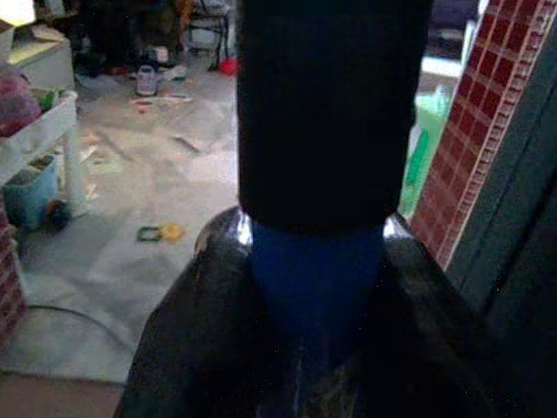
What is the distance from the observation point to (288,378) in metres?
0.07

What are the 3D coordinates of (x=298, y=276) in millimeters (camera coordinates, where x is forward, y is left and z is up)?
(64, -3, -10)

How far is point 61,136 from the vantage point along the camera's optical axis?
51.40 inches

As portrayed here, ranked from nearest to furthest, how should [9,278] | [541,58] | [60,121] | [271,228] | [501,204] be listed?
1. [271,228]
2. [541,58]
3. [501,204]
4. [9,278]
5. [60,121]

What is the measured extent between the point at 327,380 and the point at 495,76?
78.2 cm

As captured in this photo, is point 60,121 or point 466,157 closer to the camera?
point 466,157

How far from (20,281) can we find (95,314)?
195mm

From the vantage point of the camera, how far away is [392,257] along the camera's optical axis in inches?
2.91

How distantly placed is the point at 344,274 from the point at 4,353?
3.844 ft

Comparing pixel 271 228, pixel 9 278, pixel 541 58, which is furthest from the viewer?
pixel 9 278

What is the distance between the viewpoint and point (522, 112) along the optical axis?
68.3 cm

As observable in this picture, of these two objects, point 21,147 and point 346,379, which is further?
point 21,147

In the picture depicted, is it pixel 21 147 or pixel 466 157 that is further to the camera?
pixel 21 147

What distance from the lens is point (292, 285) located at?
6.5 cm

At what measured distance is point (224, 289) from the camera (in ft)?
0.21

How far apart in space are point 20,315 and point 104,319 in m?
0.20

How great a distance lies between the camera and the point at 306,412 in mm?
76

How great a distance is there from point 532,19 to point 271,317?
2.467 ft

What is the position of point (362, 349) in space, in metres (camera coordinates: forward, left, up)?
(0.073, -0.014, -0.023)

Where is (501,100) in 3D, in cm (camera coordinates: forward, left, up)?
(70.9, -35.2, 17.2)

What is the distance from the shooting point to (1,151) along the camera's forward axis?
974 millimetres

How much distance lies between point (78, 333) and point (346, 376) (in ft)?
3.76

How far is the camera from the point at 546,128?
2.287 ft
